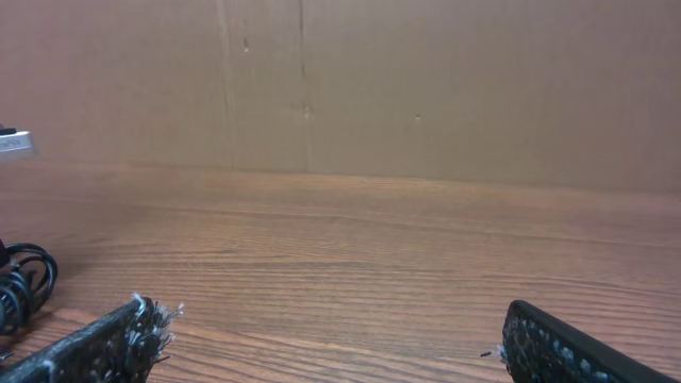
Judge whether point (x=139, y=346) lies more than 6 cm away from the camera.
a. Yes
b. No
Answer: a.
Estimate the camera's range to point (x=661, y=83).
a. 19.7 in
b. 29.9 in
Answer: a.
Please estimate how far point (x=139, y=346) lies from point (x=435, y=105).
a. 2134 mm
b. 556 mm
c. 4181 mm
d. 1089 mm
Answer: b.
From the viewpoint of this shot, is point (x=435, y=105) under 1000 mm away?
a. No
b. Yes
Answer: b.
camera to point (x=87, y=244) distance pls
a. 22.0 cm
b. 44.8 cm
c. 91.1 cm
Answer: b.
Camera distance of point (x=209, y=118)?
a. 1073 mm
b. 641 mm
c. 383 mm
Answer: b.
